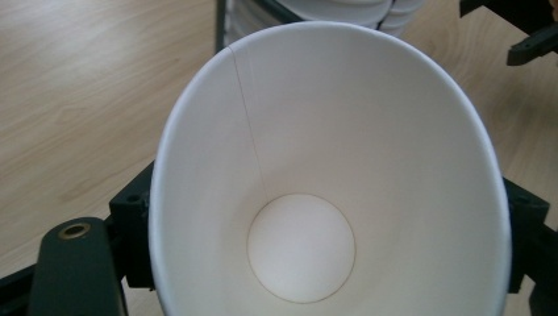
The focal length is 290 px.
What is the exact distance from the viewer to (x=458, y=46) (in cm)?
40.0

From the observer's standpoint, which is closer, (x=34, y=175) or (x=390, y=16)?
(x=34, y=175)

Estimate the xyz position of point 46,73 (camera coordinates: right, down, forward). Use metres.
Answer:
(-0.185, -0.068, 0.226)

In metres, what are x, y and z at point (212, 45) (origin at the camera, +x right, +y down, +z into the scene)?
(-0.067, -0.113, 0.285)

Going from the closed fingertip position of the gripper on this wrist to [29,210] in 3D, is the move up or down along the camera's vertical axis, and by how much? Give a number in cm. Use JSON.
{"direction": "down", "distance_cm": 2.5}

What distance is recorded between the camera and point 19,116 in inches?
8.03

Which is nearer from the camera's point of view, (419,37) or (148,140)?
(148,140)

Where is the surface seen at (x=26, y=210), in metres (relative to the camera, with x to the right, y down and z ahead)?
(-0.157, 0.032, 0.177)

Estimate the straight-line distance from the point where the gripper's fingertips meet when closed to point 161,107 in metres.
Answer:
0.170

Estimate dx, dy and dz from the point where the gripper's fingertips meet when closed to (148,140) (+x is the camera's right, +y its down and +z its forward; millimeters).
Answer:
(-110, -21, 105)

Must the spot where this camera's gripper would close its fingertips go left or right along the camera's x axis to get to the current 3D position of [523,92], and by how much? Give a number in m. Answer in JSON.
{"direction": "right", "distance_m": 0.318}

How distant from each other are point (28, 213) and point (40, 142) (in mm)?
52

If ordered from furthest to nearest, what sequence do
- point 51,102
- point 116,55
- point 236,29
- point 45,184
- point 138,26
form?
1. point 138,26
2. point 116,55
3. point 51,102
4. point 45,184
5. point 236,29

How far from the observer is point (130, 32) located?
0.268m

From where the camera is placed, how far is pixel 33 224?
0.571 ft

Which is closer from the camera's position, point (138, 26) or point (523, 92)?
point (138, 26)

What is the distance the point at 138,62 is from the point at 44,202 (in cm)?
13.7

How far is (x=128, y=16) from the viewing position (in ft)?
0.909

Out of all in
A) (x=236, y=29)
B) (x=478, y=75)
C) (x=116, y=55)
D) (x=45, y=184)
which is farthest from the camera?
(x=478, y=75)

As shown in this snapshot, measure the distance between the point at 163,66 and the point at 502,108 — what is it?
392 mm

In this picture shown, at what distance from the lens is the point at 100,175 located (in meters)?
0.198

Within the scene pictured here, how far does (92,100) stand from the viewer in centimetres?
22.4

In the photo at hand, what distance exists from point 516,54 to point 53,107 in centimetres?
37.2

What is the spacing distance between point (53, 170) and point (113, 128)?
48 millimetres

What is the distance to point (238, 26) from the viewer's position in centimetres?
15.5

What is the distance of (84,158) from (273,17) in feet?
0.538

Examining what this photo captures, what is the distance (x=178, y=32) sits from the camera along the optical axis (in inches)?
11.13
